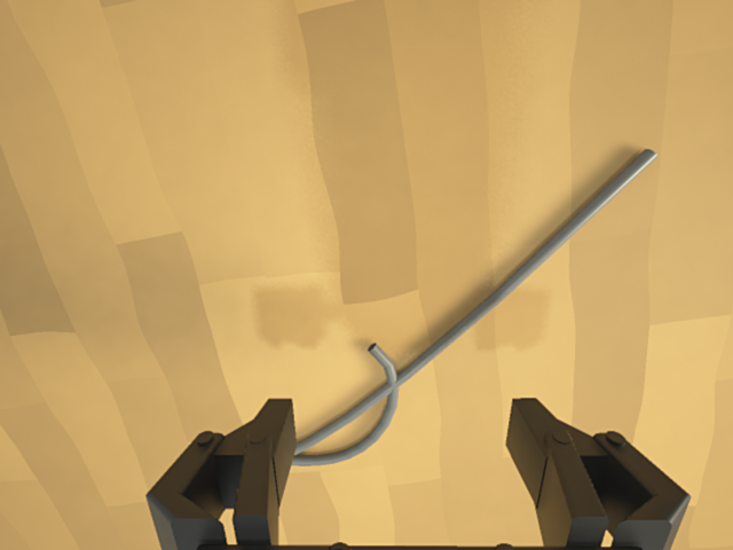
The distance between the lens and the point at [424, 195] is 14.4 cm.
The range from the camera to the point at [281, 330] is 16.6 cm.
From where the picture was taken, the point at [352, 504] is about 19.8 cm away.
